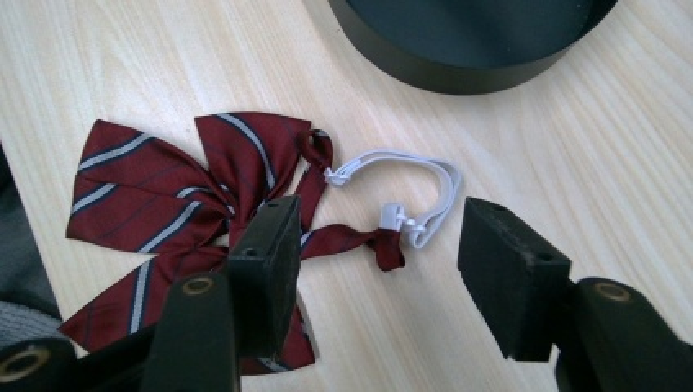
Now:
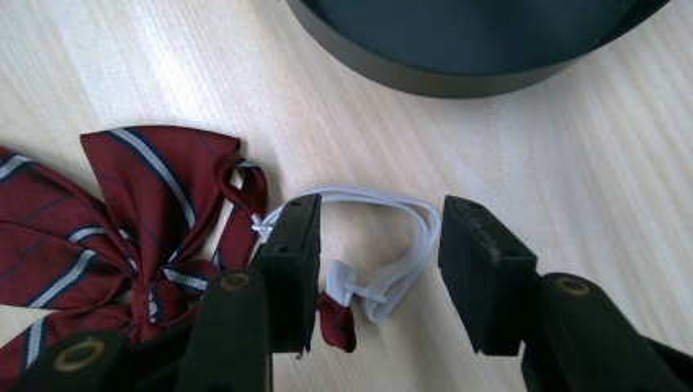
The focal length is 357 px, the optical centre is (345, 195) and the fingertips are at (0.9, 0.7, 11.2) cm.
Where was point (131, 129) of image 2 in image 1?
[233, 114]
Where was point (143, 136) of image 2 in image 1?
[242, 119]
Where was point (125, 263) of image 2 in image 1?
[224, 208]
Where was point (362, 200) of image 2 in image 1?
[401, 158]
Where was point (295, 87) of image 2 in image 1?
[350, 88]
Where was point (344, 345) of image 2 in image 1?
[397, 262]
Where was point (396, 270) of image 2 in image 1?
[432, 209]
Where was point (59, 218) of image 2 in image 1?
[169, 180]
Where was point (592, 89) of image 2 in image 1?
[558, 89]
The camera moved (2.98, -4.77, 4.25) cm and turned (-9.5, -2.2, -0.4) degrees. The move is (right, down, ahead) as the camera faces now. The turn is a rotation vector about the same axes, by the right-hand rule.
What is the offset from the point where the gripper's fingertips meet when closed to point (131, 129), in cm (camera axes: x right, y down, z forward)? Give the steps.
In image 1: (233, 114)
Lens distortion: small
Without the rotation = (233, 114) rotated by (9.5, 2.2, 0.4) degrees = (243, 49)
Disparity in x = 243 − 131 = 112 px
Pixels from centre = 243 − 345 = -102 px
Depth = (focal length × move right − pixels from centre × move ahead) ÷ disparity = (357 × 2.98 − (-102) × 4.25) ÷ 112 = (1063.86 − (-433.5)) ÷ 112 = 1497.36 ÷ 112 = 13.4 cm
Right of the camera = (x − centre x) × depth ÷ focal length = (131 − 345) × 13.4 ÷ 357 = -8.0 cm
Down from the camera = (y − centre y) × depth ÷ focal length = (129 − 195) × 13.4 ÷ 357 = -2.5 cm
Offset = (right, down, depth) − fingertips = (-8.0, -2.5, 13.4) − (0.9, 0.7, 11.2) = (-8.9, -3.2, 2.2) cm
Between the fingers? no
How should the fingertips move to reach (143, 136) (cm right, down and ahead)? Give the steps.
In image 1: (242, 119)
Lens distortion: small
Without the rotation = (242, 119) rotated by (9.5, 2.2, 0.4) degrees = (253, 55)
Disparity in x = 253 − 143 = 110 px
Pixels from centre = 253 − 345 = -92 px
Depth = (focal length × move right − pixels from centre × move ahead) ÷ disparity = (357 × 2.98 − (-92) × 4.25) ÷ 110 = (1063.86 − (-391)) ÷ 110 = 1454.86 ÷ 110 = 13.2 cm
Right of the camera = (x − centre x) × depth ÷ focal length = (143 − 345) × 13.2 ÷ 357 = -7.5 cm
Down from the camera = (y − centre y) × depth ÷ focal length = (136 − 195) × 13.2 ÷ 357 = -2.2 cm
Offset = (right, down, depth) − fingertips = (-7.5, -2.2, 13.2) − (0.9, 0.7, 11.2) = (-8.4, -2.9, 2.0) cm
Between the fingers? no
